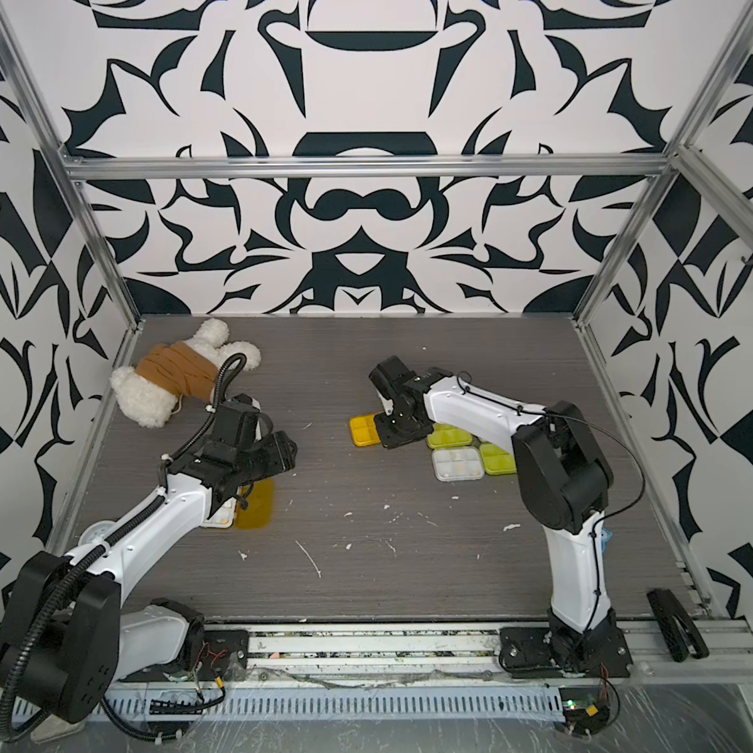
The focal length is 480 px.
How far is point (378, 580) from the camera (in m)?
0.83
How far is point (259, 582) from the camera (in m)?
0.83
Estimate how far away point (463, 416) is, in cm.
64.8
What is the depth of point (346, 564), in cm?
85.5
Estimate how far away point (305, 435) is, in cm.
101.6
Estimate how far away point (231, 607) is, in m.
0.81
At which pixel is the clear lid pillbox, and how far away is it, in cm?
(450, 465), 96.1 cm
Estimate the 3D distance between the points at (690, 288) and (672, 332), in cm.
10.0
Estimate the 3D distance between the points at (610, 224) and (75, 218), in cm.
117.8
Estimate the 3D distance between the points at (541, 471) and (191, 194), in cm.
87.1
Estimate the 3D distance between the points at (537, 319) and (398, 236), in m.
0.45
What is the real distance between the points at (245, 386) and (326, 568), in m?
0.45
